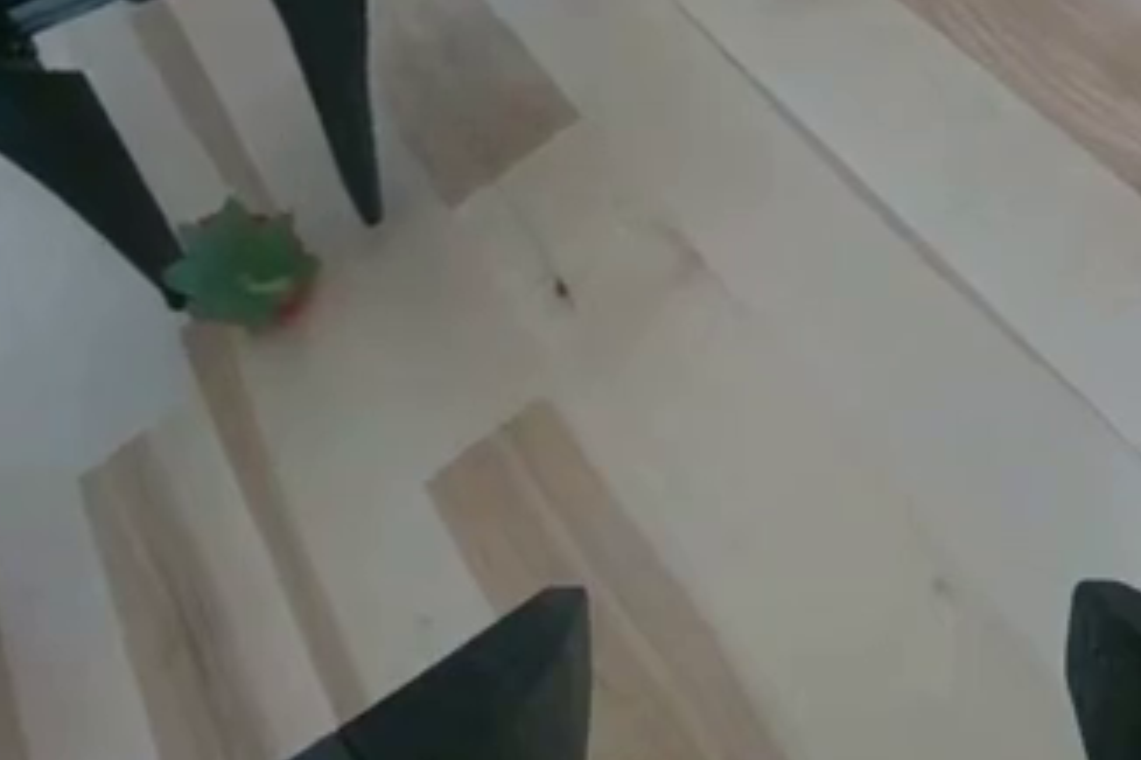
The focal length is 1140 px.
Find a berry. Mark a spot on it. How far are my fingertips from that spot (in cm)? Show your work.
Where the fingertips would meet: at (837, 623), depth ≈ 10.9 cm
Berry: at (239, 267), depth ≈ 31.9 cm
Ahead = object depth - fingertip depth = 31.9 - 10.9 = 21.0 cm
Right of the fingertips ≈ -14.7 cm
Down from the fingertips ≈ -6.4 cm
Total distance = sqrt(ahead^2 + right^2 + down^2) = sqrt(21.0^2 + (-14.7)^2 + (-6.4)^2) = 26.4 cm
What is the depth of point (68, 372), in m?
0.34
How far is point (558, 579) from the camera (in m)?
0.27
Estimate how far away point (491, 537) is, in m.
0.28
